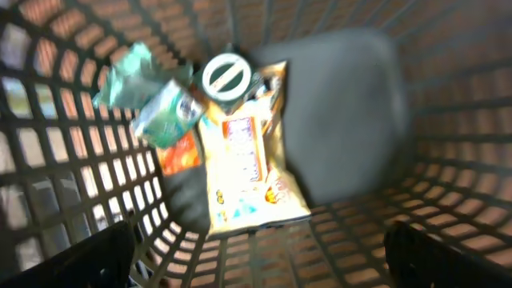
what depth is the green can @ (164, 116) at
A. 55 cm B. 28 cm C. 106 cm D. 15 cm

B. 28 cm

Tell me the sideways distance I'd have to cover to line up with the green can @ (164, 116).
A. right by 10 cm B. left by 10 cm

B. left by 10 cm

please estimate depth for the snack bag @ (244, 163)
A. 45 cm B. 32 cm C. 62 cm

B. 32 cm

From where this photo was taken, how far away is the round lid @ (226, 76)?
A. 69 cm B. 32 cm

B. 32 cm

Test item: indicate whether the snack bag @ (244, 163) is located left or right of the gripper.
A. left B. right

A. left

Lateral shift needed to align the end effector with the round lid @ (226, 76)?
A. right by 4 cm B. left by 4 cm

B. left by 4 cm

